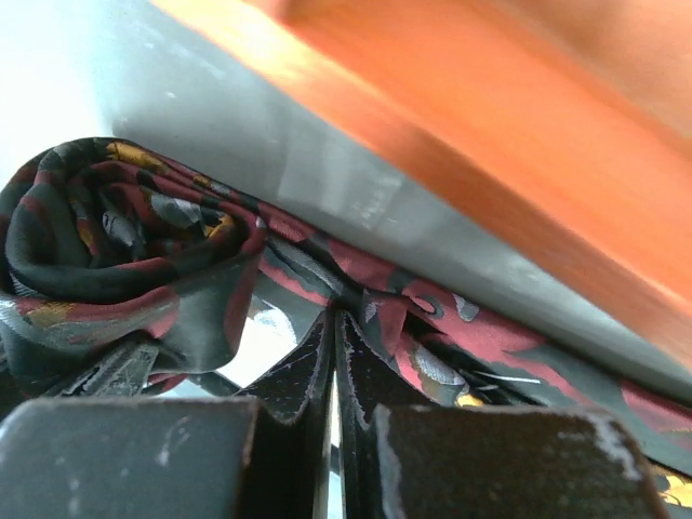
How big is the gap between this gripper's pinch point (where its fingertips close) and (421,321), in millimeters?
34

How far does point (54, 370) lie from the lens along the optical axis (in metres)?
0.092

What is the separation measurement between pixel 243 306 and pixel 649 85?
112 millimetres

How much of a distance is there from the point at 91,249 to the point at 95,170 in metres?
0.027

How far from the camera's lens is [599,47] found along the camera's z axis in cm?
6.8

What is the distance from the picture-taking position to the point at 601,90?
68mm

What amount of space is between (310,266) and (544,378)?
0.248 ft

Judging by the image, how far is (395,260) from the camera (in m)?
0.126

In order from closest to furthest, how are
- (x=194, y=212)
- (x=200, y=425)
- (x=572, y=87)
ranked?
1. (x=200, y=425)
2. (x=572, y=87)
3. (x=194, y=212)

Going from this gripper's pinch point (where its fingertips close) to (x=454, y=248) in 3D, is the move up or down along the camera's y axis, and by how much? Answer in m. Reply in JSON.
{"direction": "up", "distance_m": 0.024}

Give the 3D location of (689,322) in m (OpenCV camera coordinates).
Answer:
(0.036, 0.006, 0.044)

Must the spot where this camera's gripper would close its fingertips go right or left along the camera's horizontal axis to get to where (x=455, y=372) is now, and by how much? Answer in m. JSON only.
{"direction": "right", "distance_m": 0.037}

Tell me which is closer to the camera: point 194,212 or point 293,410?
point 293,410

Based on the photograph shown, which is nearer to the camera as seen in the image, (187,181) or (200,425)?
(200,425)

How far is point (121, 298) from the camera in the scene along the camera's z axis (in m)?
0.099

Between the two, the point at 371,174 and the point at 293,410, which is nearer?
the point at 293,410

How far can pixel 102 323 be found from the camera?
0.091 meters

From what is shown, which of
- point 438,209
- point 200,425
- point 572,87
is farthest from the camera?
point 438,209

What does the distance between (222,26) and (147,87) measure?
95 millimetres

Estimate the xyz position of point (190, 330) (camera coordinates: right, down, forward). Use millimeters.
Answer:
(-44, 19, 121)

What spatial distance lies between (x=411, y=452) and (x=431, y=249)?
3.52 inches

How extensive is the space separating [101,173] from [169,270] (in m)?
0.043

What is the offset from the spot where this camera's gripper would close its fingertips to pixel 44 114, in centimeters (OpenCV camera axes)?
(-10.7, -7.5, 0.5)

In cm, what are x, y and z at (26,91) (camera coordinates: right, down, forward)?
(-11.4, -6.1, 15.0)

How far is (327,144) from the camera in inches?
4.30

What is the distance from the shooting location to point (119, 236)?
0.123m

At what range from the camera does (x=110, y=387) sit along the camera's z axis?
10.4 cm
